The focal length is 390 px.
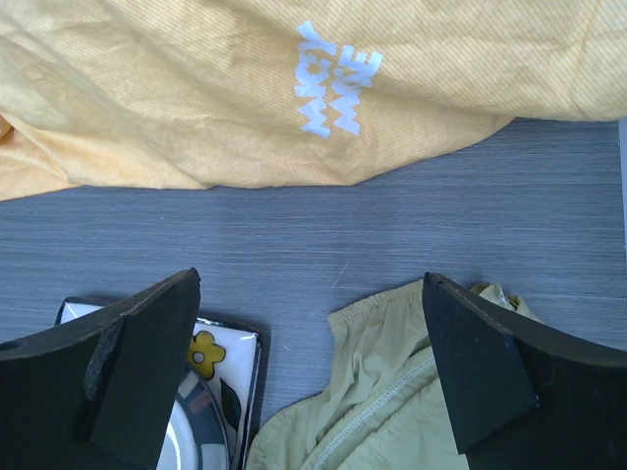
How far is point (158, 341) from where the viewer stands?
11.2cm

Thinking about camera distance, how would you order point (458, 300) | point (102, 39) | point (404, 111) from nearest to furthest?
point (458, 300)
point (102, 39)
point (404, 111)

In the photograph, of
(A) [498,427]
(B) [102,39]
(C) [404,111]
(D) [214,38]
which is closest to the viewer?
(A) [498,427]

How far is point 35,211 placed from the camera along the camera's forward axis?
424mm

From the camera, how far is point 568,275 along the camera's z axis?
1.041ft

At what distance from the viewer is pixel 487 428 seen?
0.093 metres

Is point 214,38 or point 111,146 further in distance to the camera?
point 111,146

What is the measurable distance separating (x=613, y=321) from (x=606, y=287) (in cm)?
2.7

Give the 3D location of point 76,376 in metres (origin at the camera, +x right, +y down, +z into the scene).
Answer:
(-0.046, 0.027, 0.074)

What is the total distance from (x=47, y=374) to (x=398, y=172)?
1.075 ft

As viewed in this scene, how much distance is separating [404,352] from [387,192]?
14.4 cm

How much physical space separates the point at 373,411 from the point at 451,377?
0.212 m

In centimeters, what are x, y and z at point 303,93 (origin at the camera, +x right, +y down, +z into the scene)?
(-0.7, -10.7, 29.1)

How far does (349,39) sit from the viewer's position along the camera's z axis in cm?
22.0

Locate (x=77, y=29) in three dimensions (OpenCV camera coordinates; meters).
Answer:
(-0.163, -0.142, 0.264)

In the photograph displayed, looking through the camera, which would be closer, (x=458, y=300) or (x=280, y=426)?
(x=458, y=300)

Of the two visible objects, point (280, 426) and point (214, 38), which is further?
point (280, 426)

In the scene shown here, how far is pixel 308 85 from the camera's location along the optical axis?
290mm

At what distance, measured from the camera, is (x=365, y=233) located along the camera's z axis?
13.94 inches

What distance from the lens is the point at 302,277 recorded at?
358 mm

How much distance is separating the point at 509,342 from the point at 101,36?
31.0cm

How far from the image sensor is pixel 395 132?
1.066ft

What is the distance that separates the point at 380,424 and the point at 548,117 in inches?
10.02
